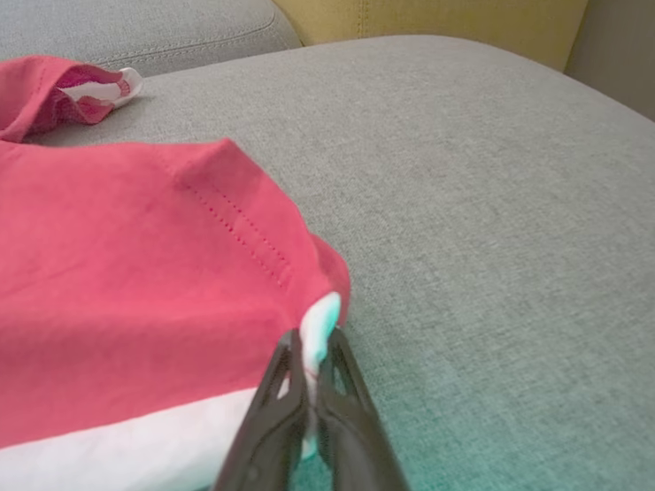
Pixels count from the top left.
[request] Identify whichever of the red shorts at 6,264 and pixel 394,22 lies farther from the camera.
(A) pixel 394,22
(B) the red shorts at 6,264
[reply] (A)
[request] Pixel 330,146 is how far from the camera?
(A) 37.5 cm
(B) 20.7 cm
[reply] (B)
[request] Who's closer to the camera, pixel 624,17 or pixel 327,96?
(A) pixel 327,96
(B) pixel 624,17
[reply] (A)
